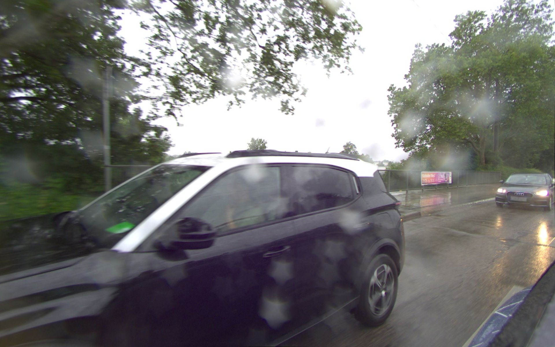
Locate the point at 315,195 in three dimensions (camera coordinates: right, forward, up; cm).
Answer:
(48, 335, -28)

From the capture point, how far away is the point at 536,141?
40.1 meters

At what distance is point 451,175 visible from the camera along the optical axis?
20.2 meters

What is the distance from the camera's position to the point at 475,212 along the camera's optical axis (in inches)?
386

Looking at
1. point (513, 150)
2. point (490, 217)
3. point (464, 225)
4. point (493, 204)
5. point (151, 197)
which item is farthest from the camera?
point (513, 150)

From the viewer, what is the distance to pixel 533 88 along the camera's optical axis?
24190 mm

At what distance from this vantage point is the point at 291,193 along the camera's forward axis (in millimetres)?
3855

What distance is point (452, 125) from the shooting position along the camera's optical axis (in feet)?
85.1

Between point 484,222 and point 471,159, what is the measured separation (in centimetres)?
2799

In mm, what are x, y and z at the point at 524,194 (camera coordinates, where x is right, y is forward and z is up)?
(9572, 10957, -892)

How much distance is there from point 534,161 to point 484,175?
31953mm

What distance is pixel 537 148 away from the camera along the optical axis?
4503 centimetres

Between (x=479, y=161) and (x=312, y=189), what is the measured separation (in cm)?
3499

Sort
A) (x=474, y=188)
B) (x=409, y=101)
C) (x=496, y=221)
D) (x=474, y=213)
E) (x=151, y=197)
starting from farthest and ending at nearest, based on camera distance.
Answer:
(x=409, y=101) > (x=474, y=188) > (x=474, y=213) > (x=496, y=221) > (x=151, y=197)

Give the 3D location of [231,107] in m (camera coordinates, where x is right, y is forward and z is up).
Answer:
(-1.80, 12.15, 2.55)

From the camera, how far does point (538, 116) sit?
32.5 m

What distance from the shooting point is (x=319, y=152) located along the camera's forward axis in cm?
274

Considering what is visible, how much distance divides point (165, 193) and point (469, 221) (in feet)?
27.8

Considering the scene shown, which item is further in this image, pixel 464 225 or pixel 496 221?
pixel 496 221

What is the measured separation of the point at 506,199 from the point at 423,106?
20330 millimetres

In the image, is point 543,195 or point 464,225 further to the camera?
point 543,195

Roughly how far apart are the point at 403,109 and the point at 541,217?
994 inches

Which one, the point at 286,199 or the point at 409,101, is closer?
the point at 286,199
